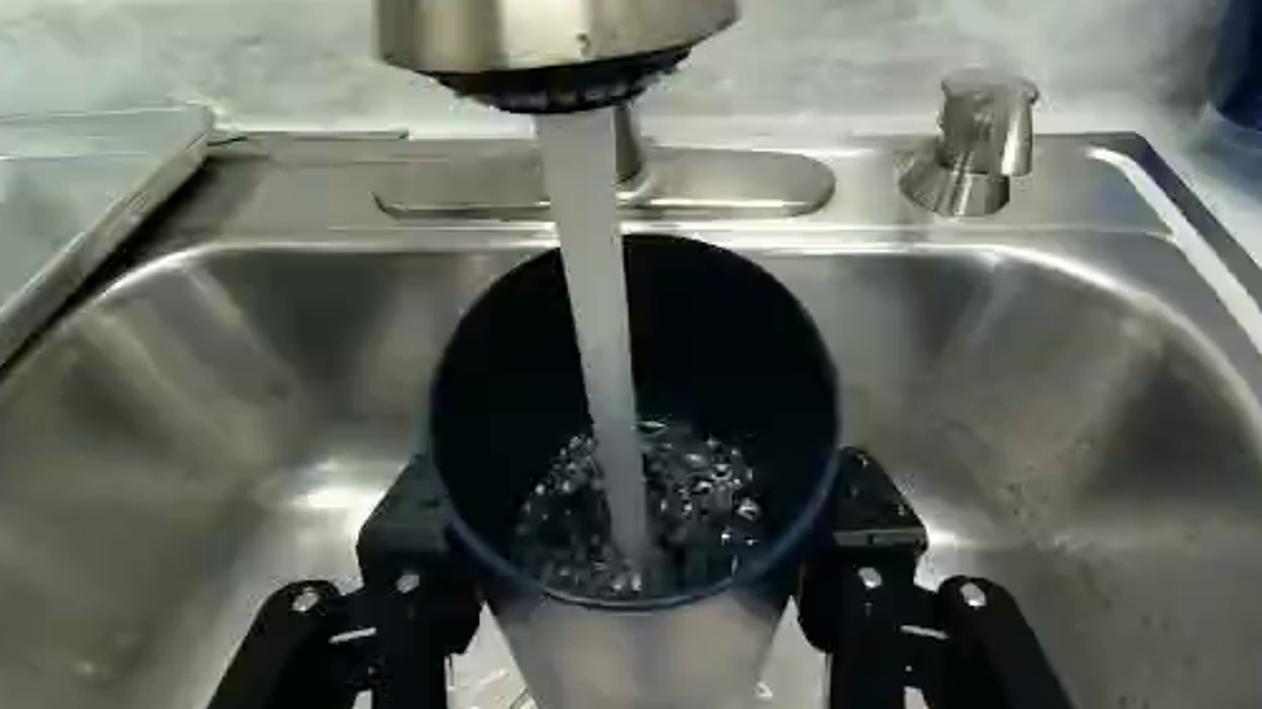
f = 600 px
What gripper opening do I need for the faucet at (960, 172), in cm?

roughly 4.5 centimeters

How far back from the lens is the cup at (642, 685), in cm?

roughly 11.1 centimeters

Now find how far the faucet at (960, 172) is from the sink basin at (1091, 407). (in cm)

roughly 13.0 centimeters

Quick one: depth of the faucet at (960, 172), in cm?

roughly 30.6 centimeters

